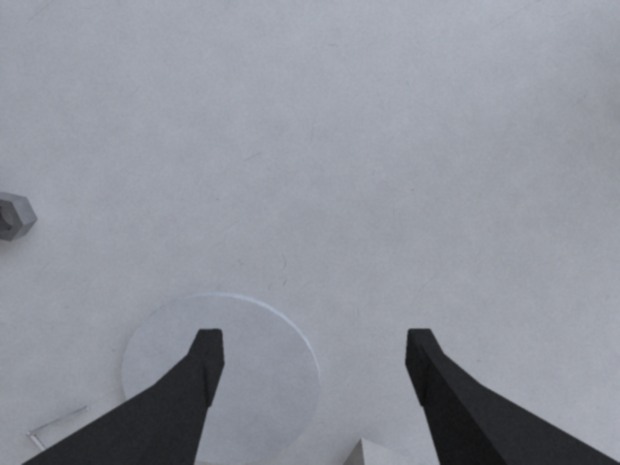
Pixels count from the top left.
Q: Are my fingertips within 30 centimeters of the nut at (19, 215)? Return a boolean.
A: true
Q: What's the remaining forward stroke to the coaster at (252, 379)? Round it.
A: about 6 centimeters
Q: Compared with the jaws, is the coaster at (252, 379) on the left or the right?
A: left
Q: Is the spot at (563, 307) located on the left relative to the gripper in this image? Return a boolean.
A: false
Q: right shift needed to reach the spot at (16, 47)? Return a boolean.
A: false
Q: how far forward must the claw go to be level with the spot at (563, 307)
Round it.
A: about 6 centimeters
